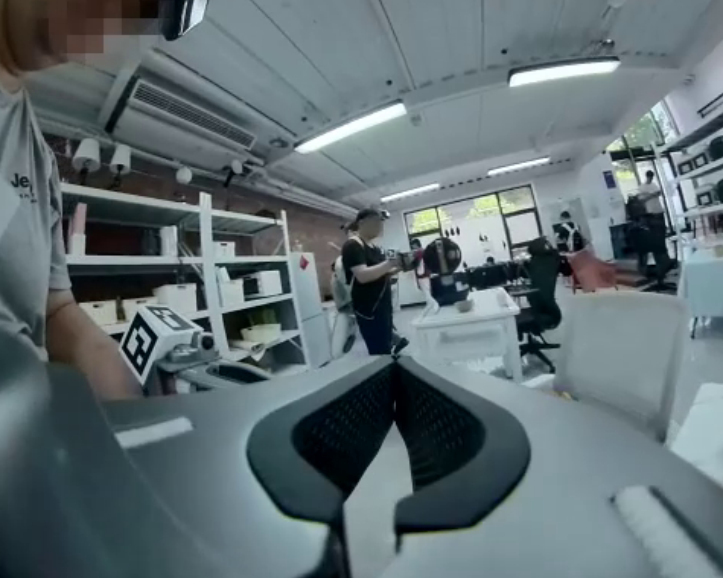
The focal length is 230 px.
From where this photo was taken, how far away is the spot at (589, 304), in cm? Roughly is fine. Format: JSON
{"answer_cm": 59}

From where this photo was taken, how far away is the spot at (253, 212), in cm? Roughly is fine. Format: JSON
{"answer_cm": 304}

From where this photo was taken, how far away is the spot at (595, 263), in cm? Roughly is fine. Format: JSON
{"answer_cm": 205}

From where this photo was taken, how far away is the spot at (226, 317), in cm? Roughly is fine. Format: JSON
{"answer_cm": 246}

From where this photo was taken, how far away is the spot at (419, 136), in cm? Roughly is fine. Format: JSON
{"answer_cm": 269}

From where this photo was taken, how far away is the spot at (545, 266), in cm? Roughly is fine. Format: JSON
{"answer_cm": 159}

